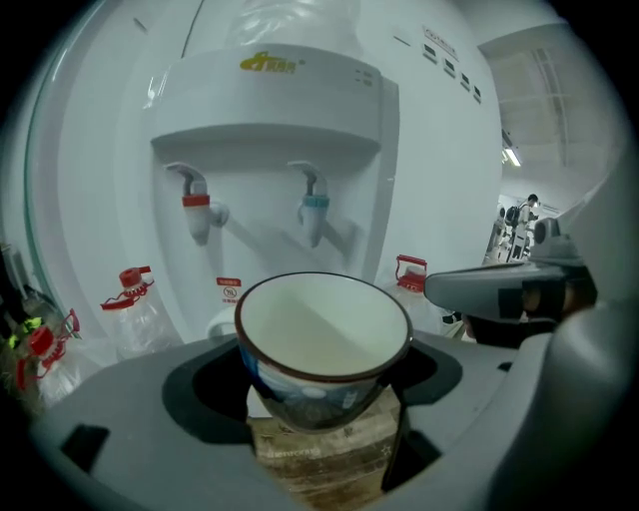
> Of point 218,146 and point 412,147, which has the smaller depth? Answer in JSON.
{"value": "point 218,146"}
> What's the as-the-crow-flies distance from the blue tap at 314,208 to point 218,221? I need it in centimetres. Answer in JSON.
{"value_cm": 11.4}
